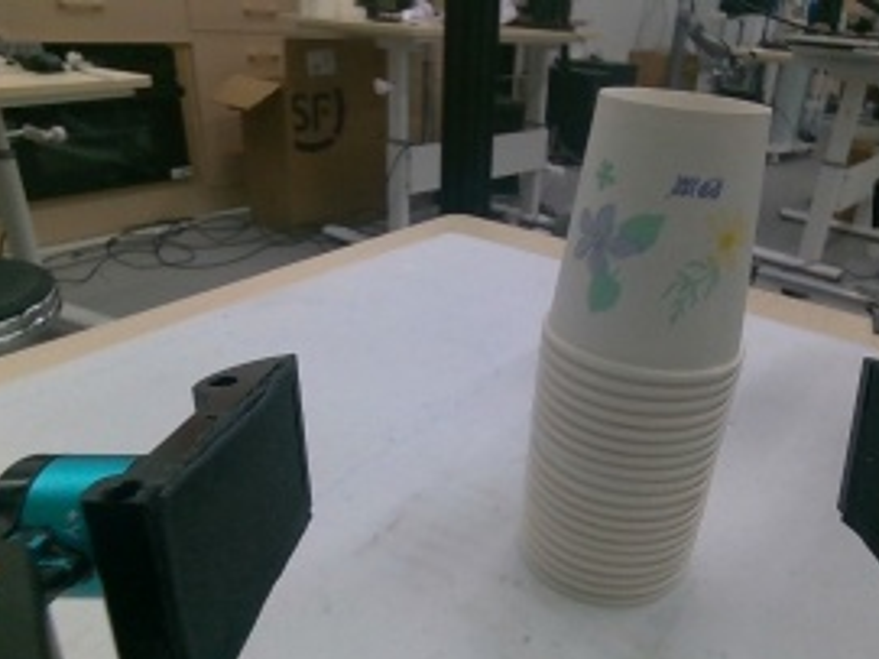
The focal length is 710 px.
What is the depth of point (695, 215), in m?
0.206
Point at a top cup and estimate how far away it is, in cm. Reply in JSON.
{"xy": [647, 306], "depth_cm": 21.7}
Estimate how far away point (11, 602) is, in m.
0.056
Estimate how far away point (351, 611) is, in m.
0.258
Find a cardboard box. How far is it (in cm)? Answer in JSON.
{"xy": [313, 115], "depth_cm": 239.1}
